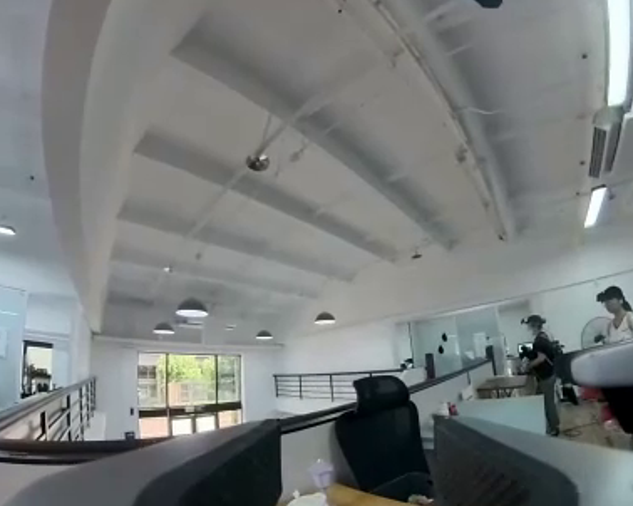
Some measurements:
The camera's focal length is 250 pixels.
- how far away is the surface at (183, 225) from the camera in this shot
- 4.4 m
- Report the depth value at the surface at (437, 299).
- 5.2 m
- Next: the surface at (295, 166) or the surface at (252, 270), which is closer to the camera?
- The surface at (295, 166)
